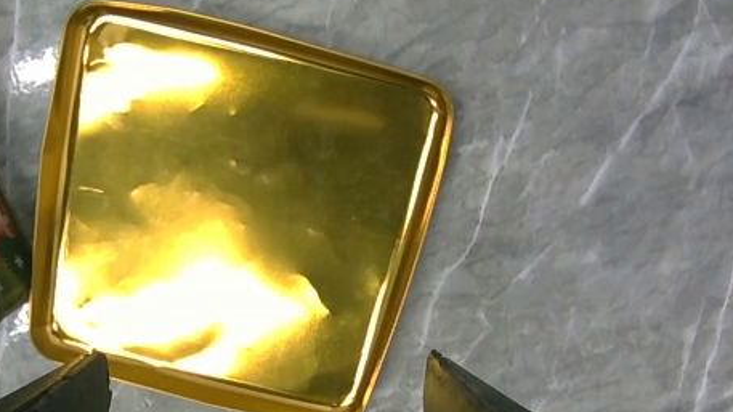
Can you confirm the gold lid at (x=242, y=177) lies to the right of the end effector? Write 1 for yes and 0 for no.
0
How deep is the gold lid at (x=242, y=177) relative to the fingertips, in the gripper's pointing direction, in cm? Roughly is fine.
15
